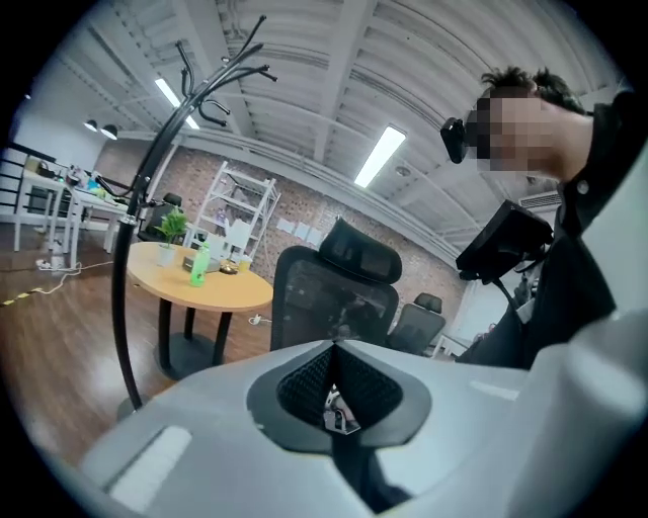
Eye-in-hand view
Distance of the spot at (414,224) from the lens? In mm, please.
2792 mm
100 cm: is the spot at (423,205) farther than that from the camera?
Yes
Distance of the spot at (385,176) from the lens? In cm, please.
244.5 cm
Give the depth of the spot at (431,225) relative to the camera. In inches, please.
120.9 in
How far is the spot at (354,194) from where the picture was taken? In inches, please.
110.4 in
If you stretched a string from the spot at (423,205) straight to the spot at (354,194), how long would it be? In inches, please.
54.3 in
